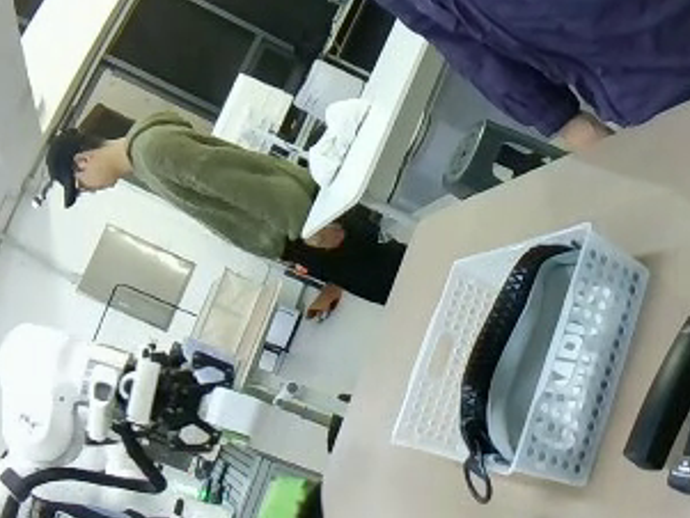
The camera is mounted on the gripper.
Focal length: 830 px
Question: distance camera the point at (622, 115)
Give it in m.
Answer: 0.82

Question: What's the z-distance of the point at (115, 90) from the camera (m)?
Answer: 6.48

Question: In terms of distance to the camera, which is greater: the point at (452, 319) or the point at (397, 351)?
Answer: point at (397, 351)

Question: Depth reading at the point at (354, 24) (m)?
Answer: 6.08

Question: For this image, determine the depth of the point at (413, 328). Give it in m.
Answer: 1.17

